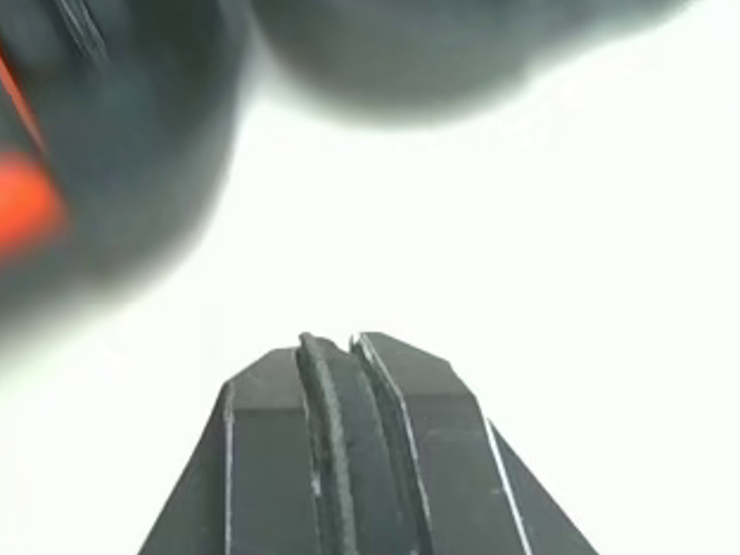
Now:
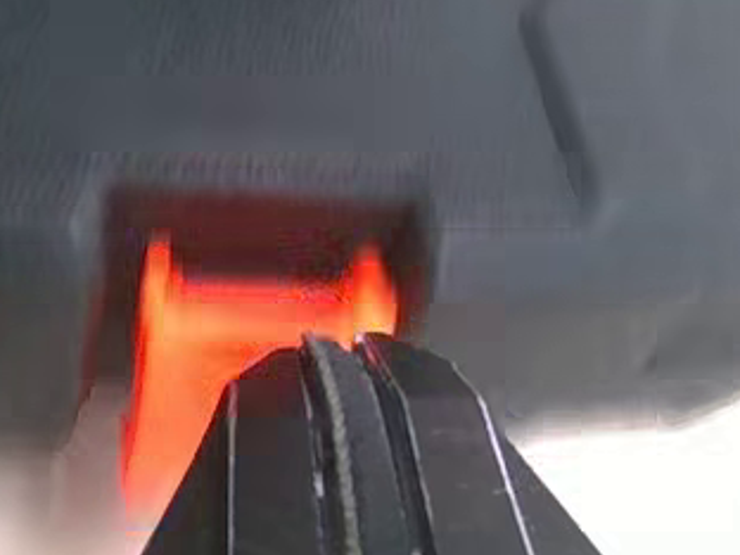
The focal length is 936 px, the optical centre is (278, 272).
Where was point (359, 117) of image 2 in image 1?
out of view
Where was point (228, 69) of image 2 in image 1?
out of view
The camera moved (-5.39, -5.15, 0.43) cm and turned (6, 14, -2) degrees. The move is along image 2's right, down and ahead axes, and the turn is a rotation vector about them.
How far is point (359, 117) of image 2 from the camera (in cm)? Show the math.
In image 1: out of view, so can't triangulate
Estimated depth ≈ 10.7 cm
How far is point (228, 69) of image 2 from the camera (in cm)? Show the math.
In image 1: out of view, so can't triangulate
Estimated depth ≈ 10.6 cm
